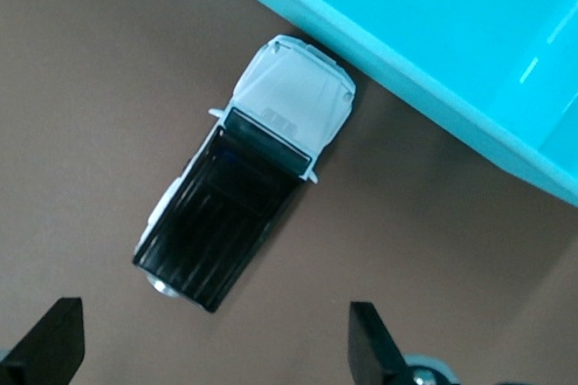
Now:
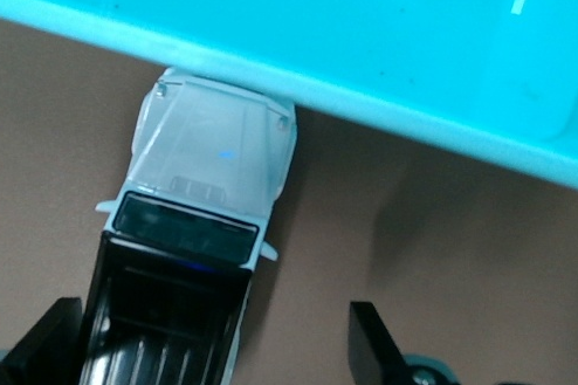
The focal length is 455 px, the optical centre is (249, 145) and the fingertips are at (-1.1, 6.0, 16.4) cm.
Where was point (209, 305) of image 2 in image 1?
[271, 194]
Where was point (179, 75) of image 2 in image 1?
[290, 42]
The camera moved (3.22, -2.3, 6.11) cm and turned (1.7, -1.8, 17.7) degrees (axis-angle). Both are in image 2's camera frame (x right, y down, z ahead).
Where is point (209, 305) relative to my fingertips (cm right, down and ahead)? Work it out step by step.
In image 1: (271, 194)
Lens distortion: small
With the camera's turn undone = (271, 194) rotated by (-1.7, 1.8, -17.7) degrees = (301, 196)
Disparity in y = 196 - 305 = -109 px
Pixels from centre = 196 - 145 = 51 px
Depth = (focal length · move down - pixels from centre · move ahead) / disparity = (455 · (-2.3) - 51 · 6.11) / (-109) = (-1046.5 - 311.61) / (-109) = -1358.11 / (-109) = 12.5 cm
Right of the camera = (x - centre x) · depth / focal length = (209 - 249) · 12.5 / 455 = -1.1 cm
Down from the camera = (y - centre y) · depth / focal length = (305 - 145) · 12.5 / 455 = 4.4 cm
From the fingertips = (right, down, depth) - fingertips = (-1.1, 4.4, 12.5) - (-1.1, 6.0, 16.4) = (0.0, -1.6, -3.9) cm
Between the fingers? no
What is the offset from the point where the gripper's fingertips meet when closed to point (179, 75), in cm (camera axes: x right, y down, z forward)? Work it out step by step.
In image 1: (290, 42)
Lens distortion: small
With the camera's turn undone = (290, 42) rotated by (-1.7, 1.8, -17.7) degrees = (273, 46)
Disparity in x = 273 - 179 = 94 px
Pixels from centre = 273 - 249 = 24 px
Depth = (focal length · move right - pixels from centre · move ahead) / disparity = (455 · 3.22 - 24 · 6.11) / 94 = (1465.1 - 146.64) / 94 = 1318.46 / 94 = 14.0 cm
Right of the camera = (x - centre x) · depth / focal length = (179 - 249) · 14.0 / 455 = -2.2 cm
Down from the camera = (y - centre y) · depth / focal length = (75 - 145) · 14.0 / 455 = -2.2 cm
From the fingertips = (right, down, depth) - fingertips = (-2.2, -2.2, 14.0) - (-1.1, 6.0, 16.4) = (-1.1, -8.2, -2.4) cm
Between the fingers? no
